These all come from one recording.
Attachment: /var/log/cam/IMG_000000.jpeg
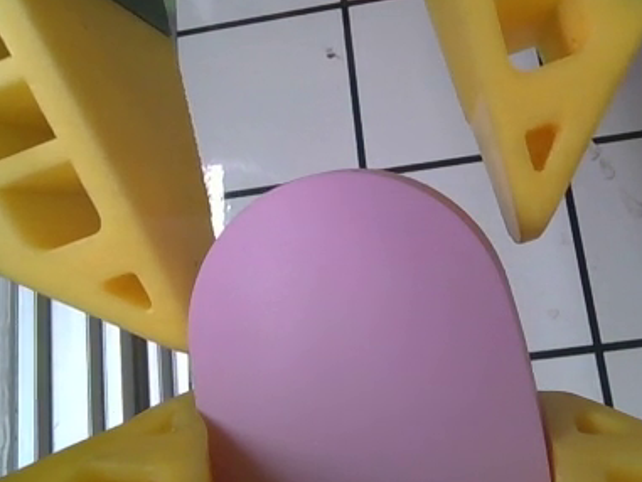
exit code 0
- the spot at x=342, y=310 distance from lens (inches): 3.1
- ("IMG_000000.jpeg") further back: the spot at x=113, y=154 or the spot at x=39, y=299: spot at x=39, y=299
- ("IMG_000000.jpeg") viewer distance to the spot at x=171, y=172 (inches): 4.0
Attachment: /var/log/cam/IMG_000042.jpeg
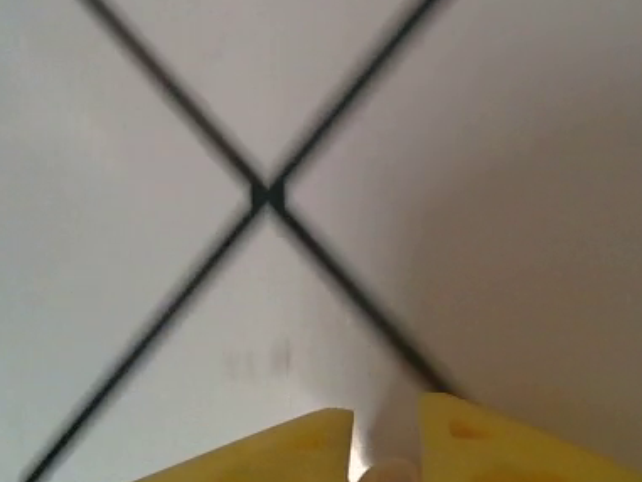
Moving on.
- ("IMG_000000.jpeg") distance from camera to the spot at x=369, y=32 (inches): 14.0
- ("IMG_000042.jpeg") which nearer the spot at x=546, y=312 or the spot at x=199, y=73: spot at x=546, y=312
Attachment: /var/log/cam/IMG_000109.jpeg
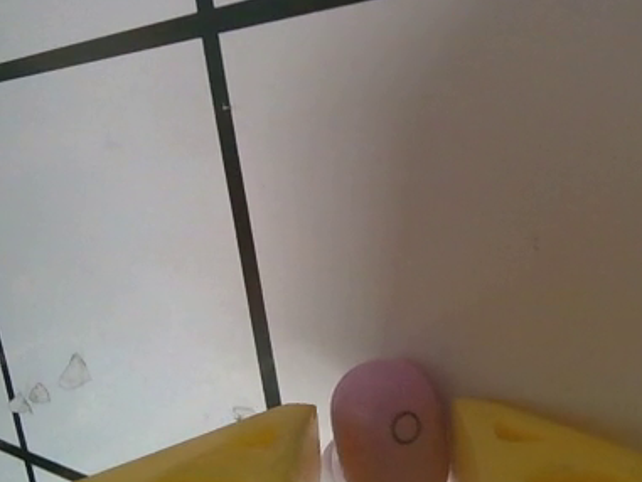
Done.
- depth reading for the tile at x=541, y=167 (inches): 3.0
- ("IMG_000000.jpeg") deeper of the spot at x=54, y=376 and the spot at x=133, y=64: spot at x=54, y=376
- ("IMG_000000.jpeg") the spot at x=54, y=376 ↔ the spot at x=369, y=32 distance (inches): 9.7
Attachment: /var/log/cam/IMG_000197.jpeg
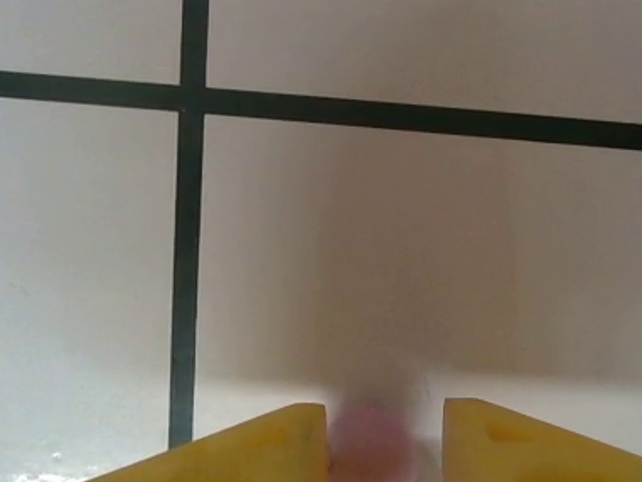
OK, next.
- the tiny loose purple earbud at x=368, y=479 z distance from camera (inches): 4.0
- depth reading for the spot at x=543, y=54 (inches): 3.7
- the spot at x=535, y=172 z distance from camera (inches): 3.9
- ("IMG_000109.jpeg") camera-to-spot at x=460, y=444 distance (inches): 3.3
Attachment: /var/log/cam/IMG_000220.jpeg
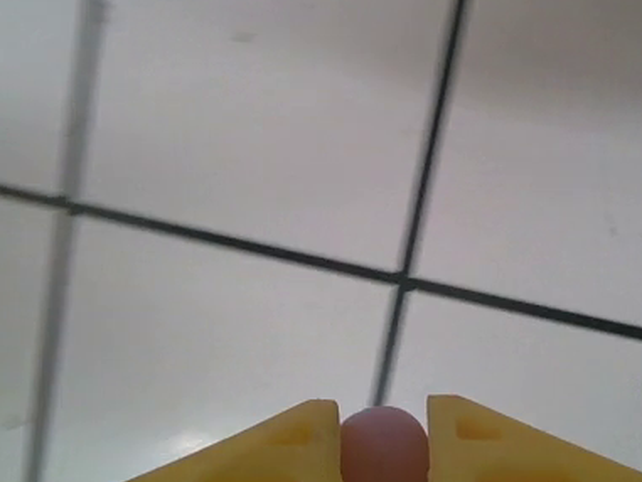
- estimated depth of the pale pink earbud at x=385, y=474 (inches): 3.3
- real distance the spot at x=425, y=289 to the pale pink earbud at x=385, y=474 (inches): 4.0
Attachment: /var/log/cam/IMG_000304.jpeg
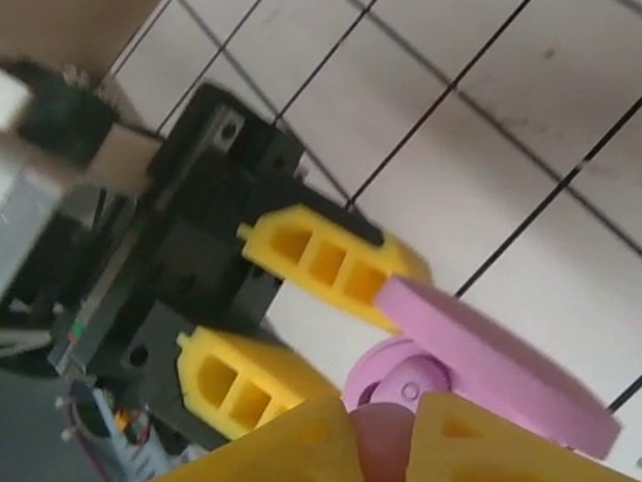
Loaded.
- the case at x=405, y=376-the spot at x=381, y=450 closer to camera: spot at x=381, y=450
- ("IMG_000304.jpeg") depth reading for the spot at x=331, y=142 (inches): 18.2
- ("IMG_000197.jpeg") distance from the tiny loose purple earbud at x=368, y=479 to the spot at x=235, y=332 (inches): 1.2
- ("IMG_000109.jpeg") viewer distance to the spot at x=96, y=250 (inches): 5.6
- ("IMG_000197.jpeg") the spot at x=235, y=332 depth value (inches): 4.3
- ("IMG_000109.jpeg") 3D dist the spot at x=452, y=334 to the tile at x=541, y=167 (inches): 1.1
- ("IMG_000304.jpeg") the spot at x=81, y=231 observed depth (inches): 6.4
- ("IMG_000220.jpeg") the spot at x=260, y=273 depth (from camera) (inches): 7.5
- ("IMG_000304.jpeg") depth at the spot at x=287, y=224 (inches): 7.2
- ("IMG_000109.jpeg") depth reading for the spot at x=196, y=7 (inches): 4.2
